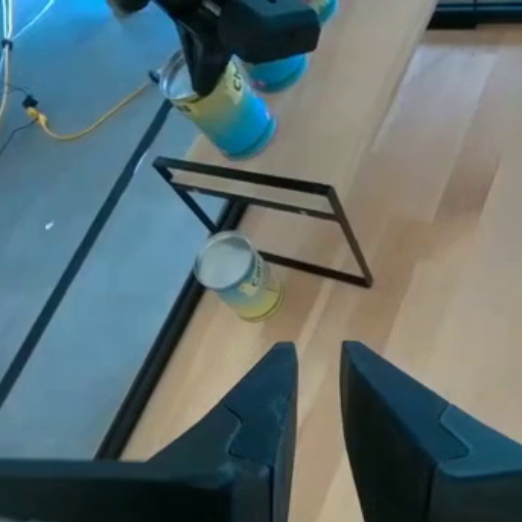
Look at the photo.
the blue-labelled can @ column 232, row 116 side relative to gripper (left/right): Left.
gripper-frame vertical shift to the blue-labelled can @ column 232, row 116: 4 centimetres up.
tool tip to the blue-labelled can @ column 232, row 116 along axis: 38 centimetres.
